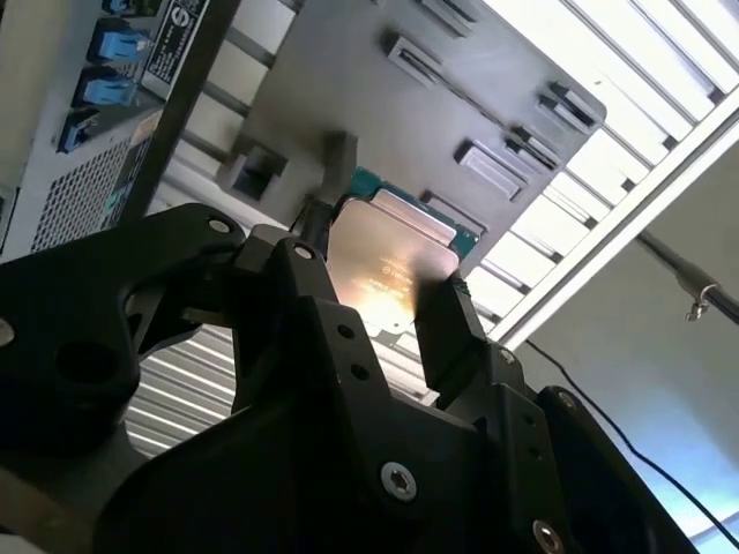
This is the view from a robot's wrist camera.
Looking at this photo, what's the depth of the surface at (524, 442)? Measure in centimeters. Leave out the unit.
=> 8.4
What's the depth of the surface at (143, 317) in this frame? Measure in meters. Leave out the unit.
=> 0.085
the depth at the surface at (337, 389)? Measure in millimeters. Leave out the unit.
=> 71
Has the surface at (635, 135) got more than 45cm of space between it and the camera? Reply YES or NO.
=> NO
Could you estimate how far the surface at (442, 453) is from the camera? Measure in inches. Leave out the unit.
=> 3.2
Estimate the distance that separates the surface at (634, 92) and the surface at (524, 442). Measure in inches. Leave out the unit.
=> 13.3
